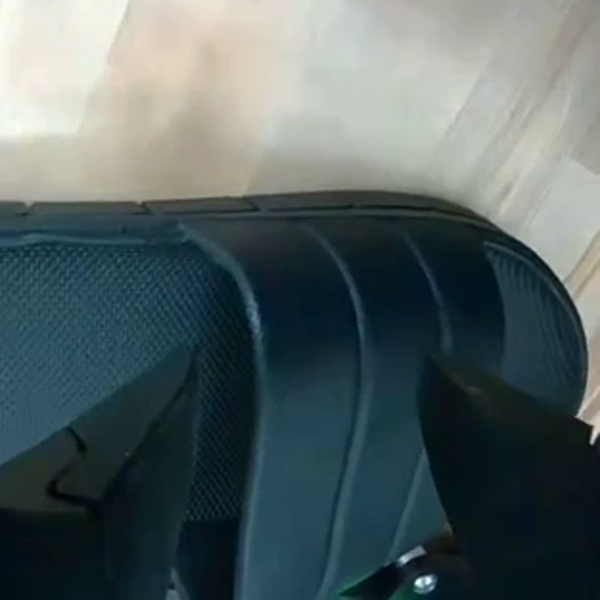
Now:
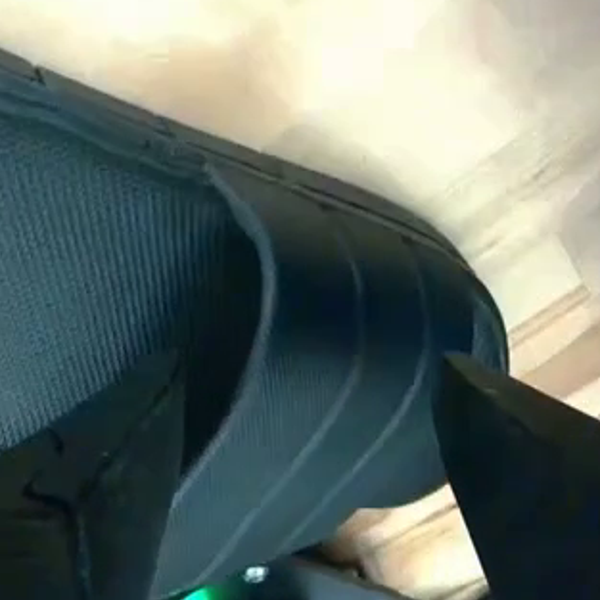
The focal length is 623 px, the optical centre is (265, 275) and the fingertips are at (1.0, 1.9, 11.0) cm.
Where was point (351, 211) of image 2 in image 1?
[325, 214]
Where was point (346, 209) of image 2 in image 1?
[318, 215]
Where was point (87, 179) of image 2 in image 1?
[86, 273]
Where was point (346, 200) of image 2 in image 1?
[318, 207]
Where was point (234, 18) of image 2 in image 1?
[168, 99]
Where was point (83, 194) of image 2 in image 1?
[89, 286]
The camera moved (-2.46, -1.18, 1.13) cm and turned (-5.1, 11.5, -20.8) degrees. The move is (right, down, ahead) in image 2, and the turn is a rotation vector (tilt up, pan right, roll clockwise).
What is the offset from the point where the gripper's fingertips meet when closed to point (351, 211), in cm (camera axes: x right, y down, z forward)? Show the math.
Match in image 1: (325, 214)
Lens distortion: small
Corrected for the turn = (325, 214) rotated by (5.1, -11.5, 20.8) degrees = (230, 162)
Parallax in x = 230 - 351 = -121 px
Pixels from centre = 230 - 265 = -35 px
Depth = (focal length × move right - pixels from centre × move ahead) / parallax = (623 × (-2.46) - (-35) × 1.13) / (-121) = (-1532.58 - (-39.55)) / (-121) = -1493.03 / (-121) = 12.3 cm
Right of the camera = (x - centre x) × depth / focal length = (351 - 265) × 12.3 / 623 = 1.7 cm
Down from the camera = (y - centre y) × depth / focal length = (211 - 275) × 12.3 / 623 = -1.3 cm
Offset = (right, down, depth) - fingertips = (1.7, -1.3, 12.3) - (1.0, 1.9, 11.0) = (0.7, -3.2, 1.3) cm
Is that point where the fingertips would close? no
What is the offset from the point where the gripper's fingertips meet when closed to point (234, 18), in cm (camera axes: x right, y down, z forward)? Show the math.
Match in image 1: (168, 99)
Lens distortion: small
Corrected for the turn = (168, 99) rotated by (5.1, -11.5, 20.8) degrees = (118, -19)
Parallax in x = 118 - 234 = -116 px
Pixels from centre = 118 - 265 = -147 px
Depth = (focal length × move right - pixels from centre × move ahead) / parallax = (623 × (-2.46) - (-147) × 1.13) / (-116) = (-1532.58 - (-166.11)) / (-116) = -1366.47 / (-116) = 11.8 cm
Right of the camera = (x - centre x) × depth / focal length = (234 - 265) × 11.8 / 623 = -0.6 cm
Down from the camera = (y - centre y) × depth / focal length = (18 - 275) × 11.8 / 623 = -4.9 cm
Offset = (right, down, depth) - fingertips = (-0.6, -4.9, 11.8) - (1.0, 1.9, 11.0) = (-1.6, -6.8, 0.8) cm
Is that point where the fingertips would close? no
